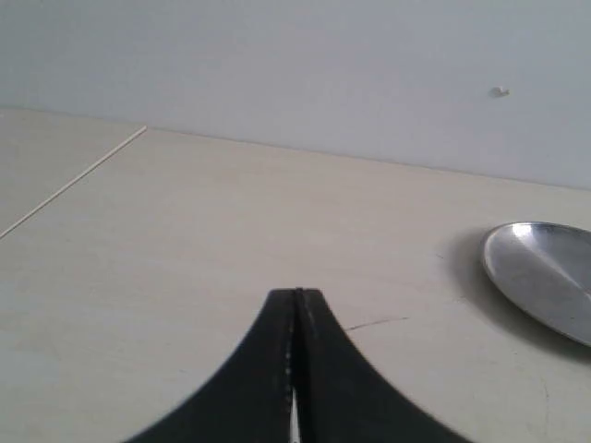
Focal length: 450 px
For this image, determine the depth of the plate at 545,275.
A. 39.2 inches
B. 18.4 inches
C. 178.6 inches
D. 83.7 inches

B.

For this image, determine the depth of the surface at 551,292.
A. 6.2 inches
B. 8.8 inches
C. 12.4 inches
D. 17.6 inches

D.

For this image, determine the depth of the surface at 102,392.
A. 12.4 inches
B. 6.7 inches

A.

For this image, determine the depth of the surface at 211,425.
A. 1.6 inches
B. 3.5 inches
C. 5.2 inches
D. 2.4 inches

D.

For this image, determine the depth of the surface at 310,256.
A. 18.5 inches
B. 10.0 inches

A.

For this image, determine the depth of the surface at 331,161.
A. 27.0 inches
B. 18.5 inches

A.

